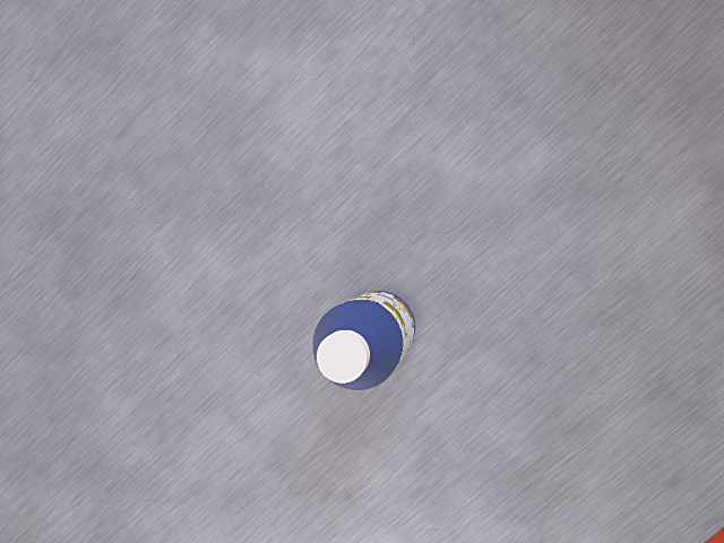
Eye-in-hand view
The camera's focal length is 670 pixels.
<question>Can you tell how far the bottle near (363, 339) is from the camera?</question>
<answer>40.7 cm</answer>
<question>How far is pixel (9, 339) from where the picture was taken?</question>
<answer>61.9 cm</answer>
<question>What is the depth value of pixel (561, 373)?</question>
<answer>53.9 cm</answer>
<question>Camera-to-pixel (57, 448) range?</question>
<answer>61.4 cm</answer>
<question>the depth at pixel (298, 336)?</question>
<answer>57.4 cm</answer>
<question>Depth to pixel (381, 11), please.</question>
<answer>55.4 cm</answer>
